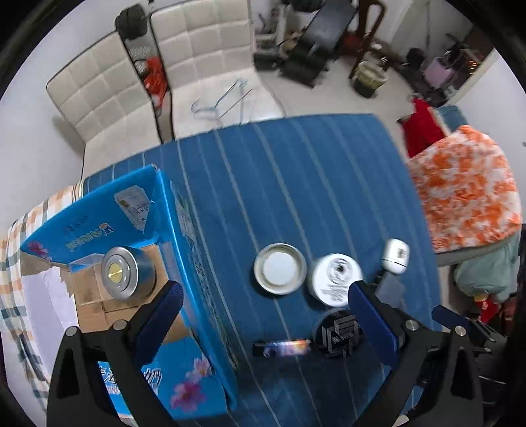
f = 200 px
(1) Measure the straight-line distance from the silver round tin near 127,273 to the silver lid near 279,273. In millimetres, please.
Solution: 186
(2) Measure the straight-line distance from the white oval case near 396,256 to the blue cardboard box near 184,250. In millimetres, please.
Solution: 286
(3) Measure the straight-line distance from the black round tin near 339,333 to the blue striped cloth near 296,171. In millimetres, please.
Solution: 240
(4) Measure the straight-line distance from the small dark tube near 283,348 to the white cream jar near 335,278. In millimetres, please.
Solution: 119
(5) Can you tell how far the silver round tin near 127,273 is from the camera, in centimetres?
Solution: 19
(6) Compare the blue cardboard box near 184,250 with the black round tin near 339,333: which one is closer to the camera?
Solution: blue cardboard box
